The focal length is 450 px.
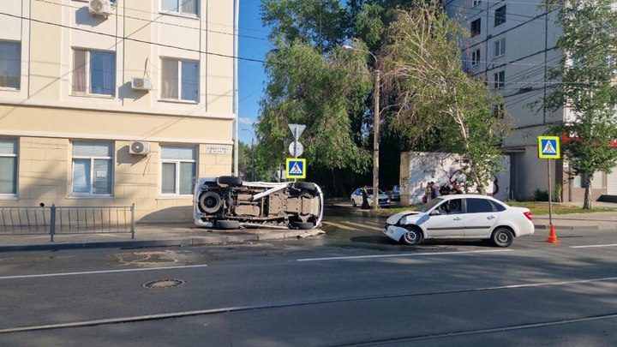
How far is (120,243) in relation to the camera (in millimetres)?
12492

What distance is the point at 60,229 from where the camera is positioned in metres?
14.8

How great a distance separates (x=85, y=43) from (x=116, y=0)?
80.0 inches

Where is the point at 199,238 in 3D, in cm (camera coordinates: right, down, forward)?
(-319, 190, 1322)

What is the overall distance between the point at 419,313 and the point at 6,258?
32.0ft

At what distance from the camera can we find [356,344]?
192 inches

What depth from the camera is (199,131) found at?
17.8 m

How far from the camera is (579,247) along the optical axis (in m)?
12.1

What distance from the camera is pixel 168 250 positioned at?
1180 centimetres

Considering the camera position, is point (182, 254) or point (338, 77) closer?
point (182, 254)

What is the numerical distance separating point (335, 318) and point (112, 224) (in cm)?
1254

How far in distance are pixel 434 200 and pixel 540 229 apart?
246 inches

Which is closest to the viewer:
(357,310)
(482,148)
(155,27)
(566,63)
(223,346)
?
(223,346)

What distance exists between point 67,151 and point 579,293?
52.9 ft

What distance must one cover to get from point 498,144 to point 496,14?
16.9 meters

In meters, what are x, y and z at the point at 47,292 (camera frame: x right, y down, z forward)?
(-4.14, 1.89, 7.17)

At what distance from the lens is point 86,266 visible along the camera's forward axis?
30.8 ft

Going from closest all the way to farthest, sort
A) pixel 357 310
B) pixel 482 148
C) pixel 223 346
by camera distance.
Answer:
pixel 223 346
pixel 357 310
pixel 482 148

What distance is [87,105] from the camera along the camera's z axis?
53.9ft

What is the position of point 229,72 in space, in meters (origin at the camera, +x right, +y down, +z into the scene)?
(-3.21, -4.09, 18.30)

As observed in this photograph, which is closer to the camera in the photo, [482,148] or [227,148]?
[227,148]

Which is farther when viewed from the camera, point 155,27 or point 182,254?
point 155,27

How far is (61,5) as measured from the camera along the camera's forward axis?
16.2 m
